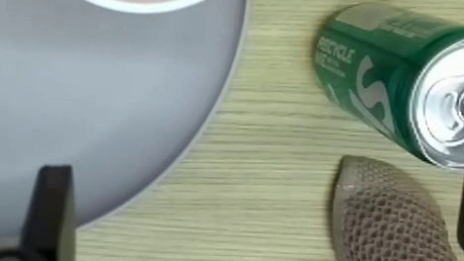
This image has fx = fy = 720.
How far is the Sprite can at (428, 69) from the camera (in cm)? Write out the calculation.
Actual size ≈ 5.3 cm
Edges: (408, 151), (440, 20)
Size in pixels = sqrt((440 - 408)^2 + (151 - 20)^2) = 135 px
Distance = focal length * actual size / size in pixels = 720 * 5.3 / 135 = 28.3 cm
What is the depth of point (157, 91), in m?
0.36
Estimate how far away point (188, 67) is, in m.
0.36
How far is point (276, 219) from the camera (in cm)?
39.8
